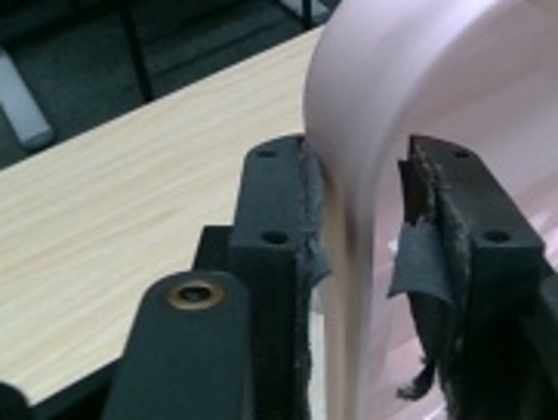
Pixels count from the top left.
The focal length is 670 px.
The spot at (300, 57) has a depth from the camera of 556 millimetres.
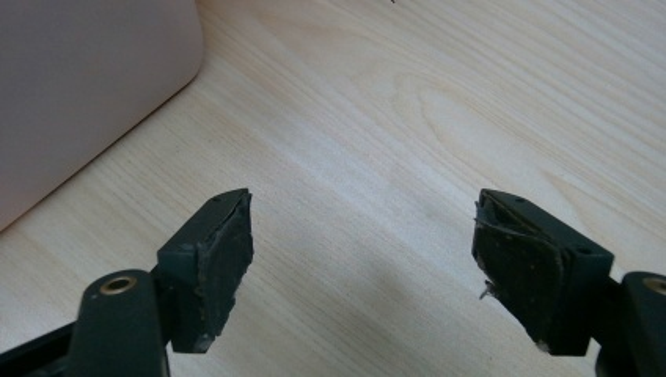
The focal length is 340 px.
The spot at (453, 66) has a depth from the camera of 174 millimetres.
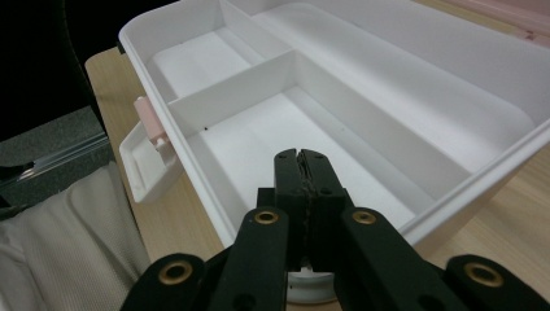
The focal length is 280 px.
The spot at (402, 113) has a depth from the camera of 146 millimetres.
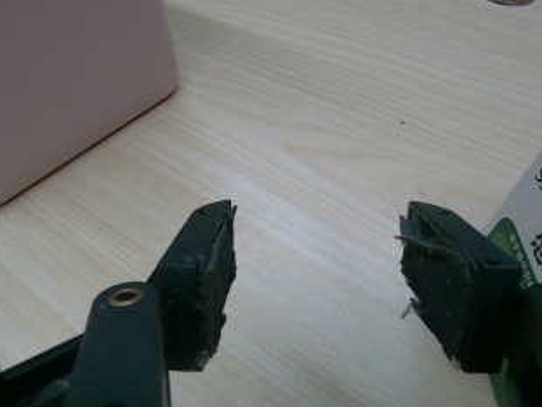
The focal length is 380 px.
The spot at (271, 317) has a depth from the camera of 154 millimetres.
